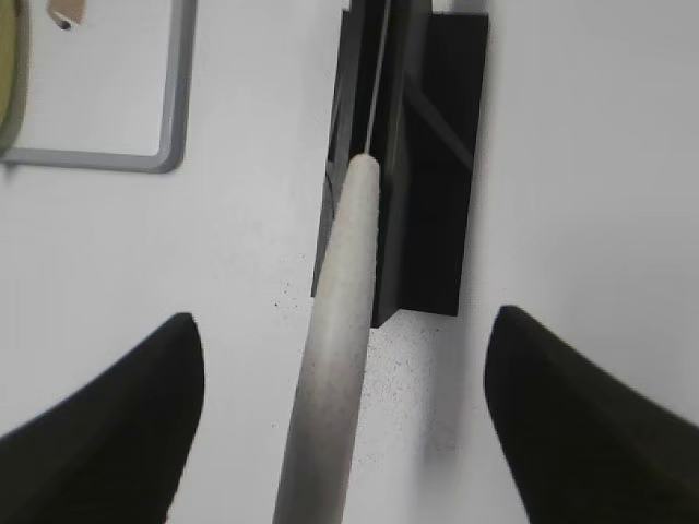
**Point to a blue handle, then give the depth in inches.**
not in this picture

